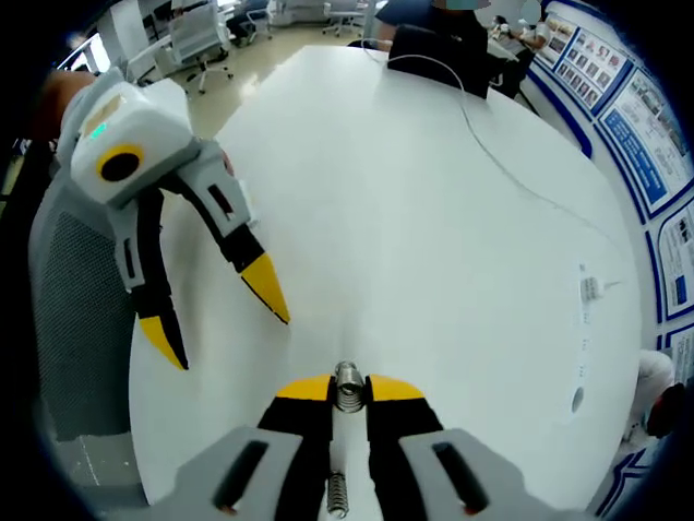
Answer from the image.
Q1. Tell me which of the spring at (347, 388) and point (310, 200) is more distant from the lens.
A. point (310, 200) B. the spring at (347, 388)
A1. A

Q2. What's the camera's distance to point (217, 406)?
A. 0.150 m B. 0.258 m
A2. A

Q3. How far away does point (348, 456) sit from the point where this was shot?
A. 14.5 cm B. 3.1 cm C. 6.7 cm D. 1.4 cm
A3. A

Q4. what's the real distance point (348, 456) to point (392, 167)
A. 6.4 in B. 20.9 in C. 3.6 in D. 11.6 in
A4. D

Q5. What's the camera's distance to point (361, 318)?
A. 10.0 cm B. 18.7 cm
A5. B

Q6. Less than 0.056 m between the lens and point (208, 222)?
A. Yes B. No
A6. B

